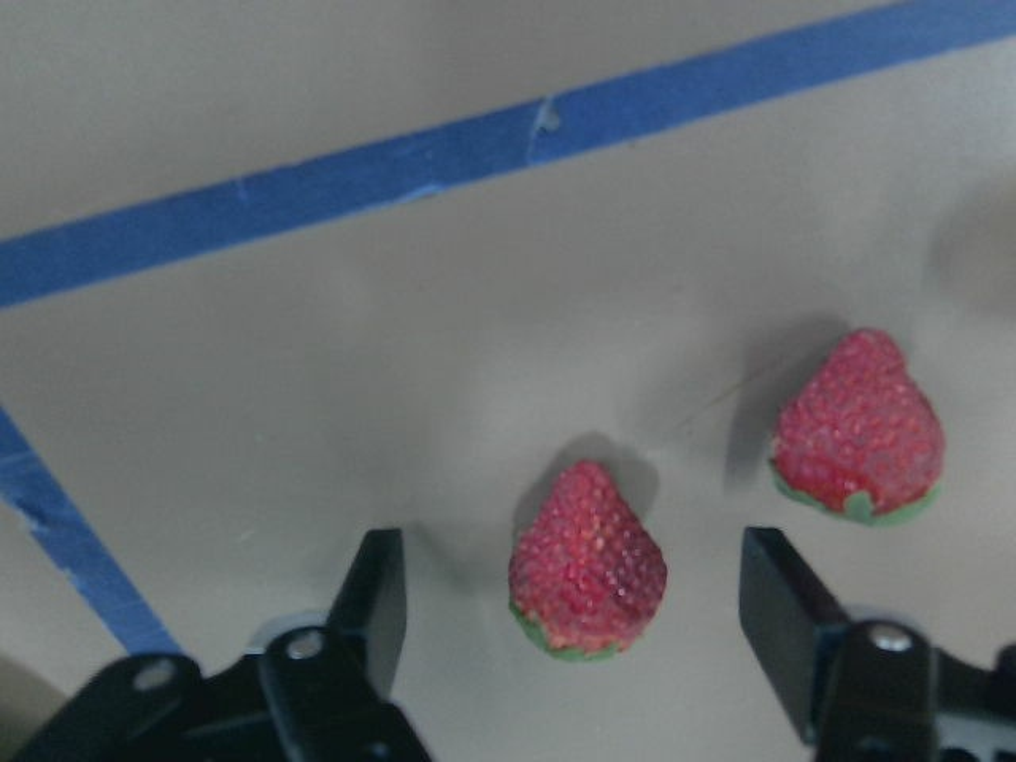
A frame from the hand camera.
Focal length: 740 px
The strawberry near (588, 572) measures 30 millimetres across.
From the lens, the strawberry near (588, 572) is about 137 millimetres away.
